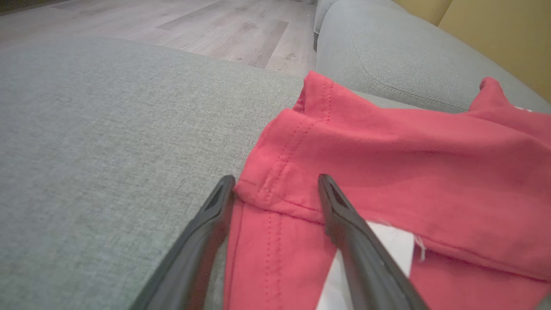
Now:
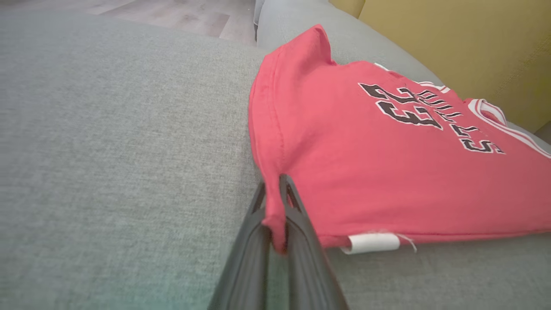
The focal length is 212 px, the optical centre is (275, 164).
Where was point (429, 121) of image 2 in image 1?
out of view
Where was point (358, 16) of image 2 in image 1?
[438, 23]
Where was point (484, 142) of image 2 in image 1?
out of view
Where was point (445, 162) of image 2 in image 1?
out of view
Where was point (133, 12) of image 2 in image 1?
[196, 21]
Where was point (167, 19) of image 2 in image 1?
[227, 27]
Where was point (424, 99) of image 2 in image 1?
out of view
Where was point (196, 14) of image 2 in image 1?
[255, 22]
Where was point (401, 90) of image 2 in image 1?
out of view
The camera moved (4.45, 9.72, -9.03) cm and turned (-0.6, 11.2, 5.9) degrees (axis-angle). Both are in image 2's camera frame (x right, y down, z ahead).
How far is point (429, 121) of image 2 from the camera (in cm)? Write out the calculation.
Same point in image 1: out of view, so can't triangulate
Depth by eye ≈ 21.6 cm
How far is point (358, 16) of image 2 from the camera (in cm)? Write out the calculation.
Same point in image 1: (438, 23)
Lens distortion: too large to triangulate
Depth by eye ≈ 135.0 cm
